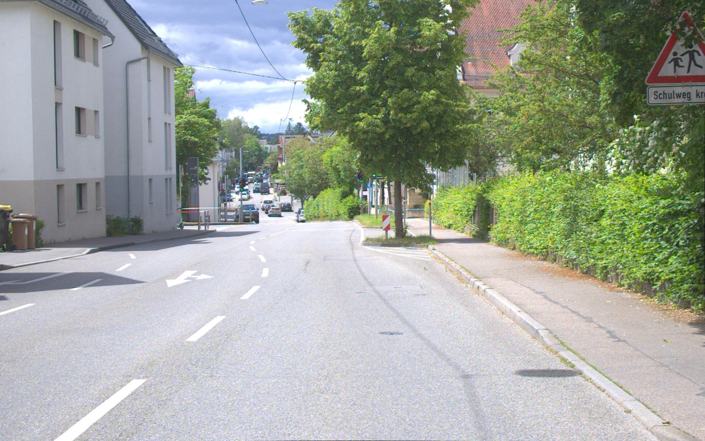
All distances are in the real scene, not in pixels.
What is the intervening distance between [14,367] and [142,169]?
46.8 meters

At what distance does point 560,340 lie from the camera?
13.0 metres

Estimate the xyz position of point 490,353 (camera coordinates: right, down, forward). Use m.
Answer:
(1.39, 1.35, 12.47)

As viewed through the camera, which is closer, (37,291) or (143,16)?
(37,291)

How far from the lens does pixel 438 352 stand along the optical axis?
1277 centimetres

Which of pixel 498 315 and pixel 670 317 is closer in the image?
pixel 670 317

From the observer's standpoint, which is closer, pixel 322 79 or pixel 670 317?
pixel 670 317

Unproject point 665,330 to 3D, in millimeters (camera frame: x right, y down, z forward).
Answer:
(3334, 1200, 13287)

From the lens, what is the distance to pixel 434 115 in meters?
39.8

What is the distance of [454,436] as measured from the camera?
8126 mm

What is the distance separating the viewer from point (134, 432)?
8307 millimetres

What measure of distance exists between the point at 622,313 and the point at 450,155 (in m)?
27.2

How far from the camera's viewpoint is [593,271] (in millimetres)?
22368

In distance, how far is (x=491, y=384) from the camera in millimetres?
10328

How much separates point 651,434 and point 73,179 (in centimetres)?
3801

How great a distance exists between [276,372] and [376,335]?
122 inches

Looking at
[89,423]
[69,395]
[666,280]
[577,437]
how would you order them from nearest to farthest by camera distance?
[577,437], [89,423], [69,395], [666,280]

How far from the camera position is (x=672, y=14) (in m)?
14.1

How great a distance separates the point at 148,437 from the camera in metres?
8.17

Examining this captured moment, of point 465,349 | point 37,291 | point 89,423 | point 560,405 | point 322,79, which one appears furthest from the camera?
point 322,79

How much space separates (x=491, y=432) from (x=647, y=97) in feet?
21.1

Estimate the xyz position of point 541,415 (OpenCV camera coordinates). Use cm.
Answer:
(134, 139, 883)

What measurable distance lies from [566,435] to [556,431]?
6.6 inches
